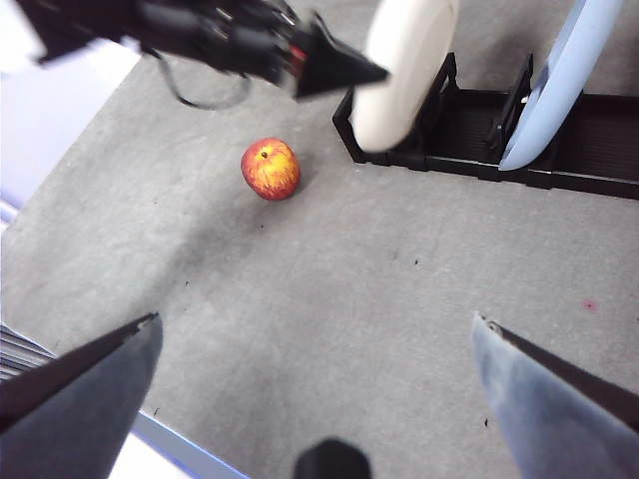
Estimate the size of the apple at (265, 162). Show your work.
Actual span ≈ 7.9 cm
Opposite edges: (249, 146), (294, 191)
Span in pixels = √((294 − 249)² + (191 − 146)²) = 64 px
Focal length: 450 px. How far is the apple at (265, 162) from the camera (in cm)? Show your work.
Distance = focal length × actual span ÷ span in pixels = 450 × 7.9 ÷ 64 = 55.5 cm
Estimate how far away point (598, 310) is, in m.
0.380
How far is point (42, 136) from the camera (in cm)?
143.3
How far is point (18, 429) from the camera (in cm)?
7.3
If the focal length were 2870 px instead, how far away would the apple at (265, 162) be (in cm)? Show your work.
Distance = focal length × actual span ÷ span in pixels = 2870 × 7.9 ÷ 64 = 354.3 cm
